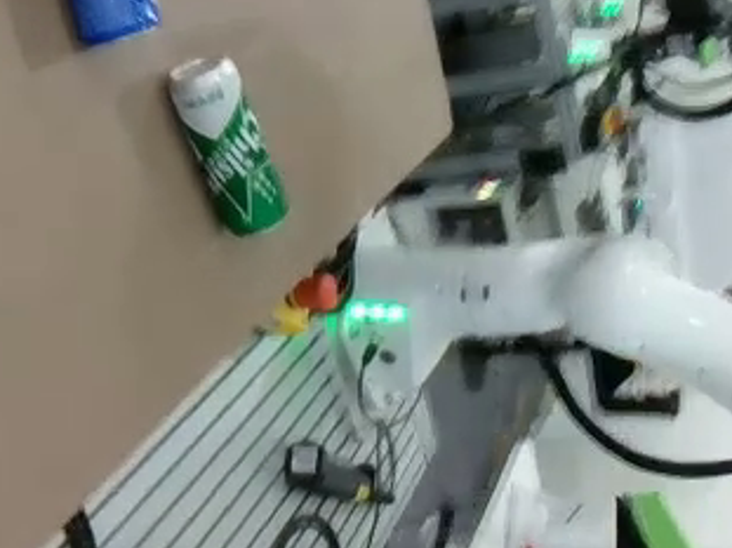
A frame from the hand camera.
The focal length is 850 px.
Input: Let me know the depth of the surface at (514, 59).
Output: 321.4 centimeters
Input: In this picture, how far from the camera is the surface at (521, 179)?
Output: 372.6 centimeters
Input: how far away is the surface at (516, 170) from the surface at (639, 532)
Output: 367.7 centimeters
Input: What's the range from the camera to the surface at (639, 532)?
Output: 12.5 centimeters
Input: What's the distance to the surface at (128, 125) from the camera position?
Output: 55.8 centimeters
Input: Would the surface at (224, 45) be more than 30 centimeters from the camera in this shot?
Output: yes
